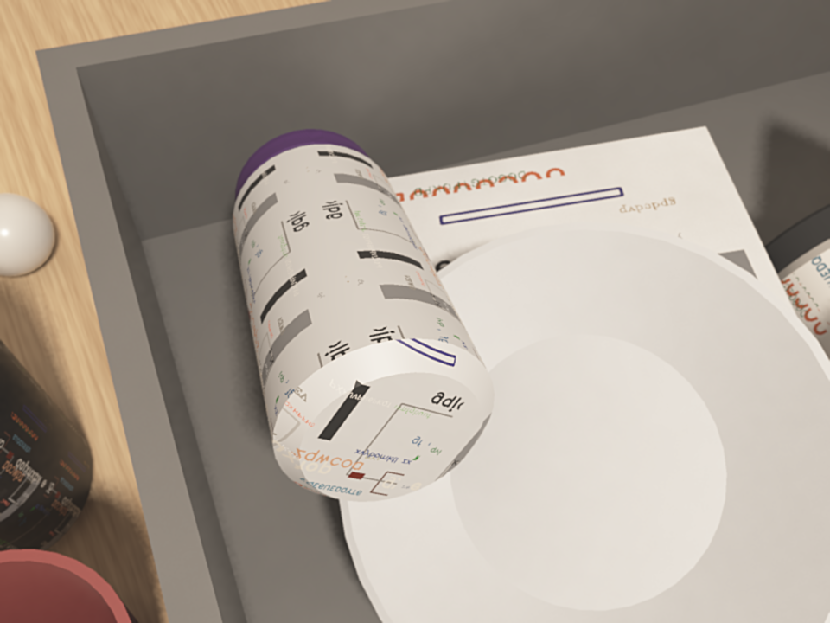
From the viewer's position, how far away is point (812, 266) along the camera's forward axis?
1.097ft

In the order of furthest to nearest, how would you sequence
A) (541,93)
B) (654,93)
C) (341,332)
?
(654,93)
(541,93)
(341,332)

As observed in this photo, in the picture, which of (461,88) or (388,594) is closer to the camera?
(388,594)

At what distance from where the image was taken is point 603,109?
1.437ft

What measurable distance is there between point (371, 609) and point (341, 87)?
23.2cm

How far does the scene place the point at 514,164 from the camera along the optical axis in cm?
36.6

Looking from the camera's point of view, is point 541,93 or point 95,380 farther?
point 541,93

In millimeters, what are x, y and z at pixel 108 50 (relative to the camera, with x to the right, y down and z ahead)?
(-118, -101, 282)

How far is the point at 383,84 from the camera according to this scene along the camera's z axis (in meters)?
0.347

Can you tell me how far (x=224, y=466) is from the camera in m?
0.327

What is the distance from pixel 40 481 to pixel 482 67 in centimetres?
26.9

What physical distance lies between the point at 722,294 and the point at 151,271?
268 mm

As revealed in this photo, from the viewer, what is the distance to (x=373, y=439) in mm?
195

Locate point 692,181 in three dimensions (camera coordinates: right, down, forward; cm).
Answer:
(13.1, -6.1, 34.3)

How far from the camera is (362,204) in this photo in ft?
0.766

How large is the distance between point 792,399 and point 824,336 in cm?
11.4

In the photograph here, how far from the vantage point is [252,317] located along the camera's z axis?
224 millimetres
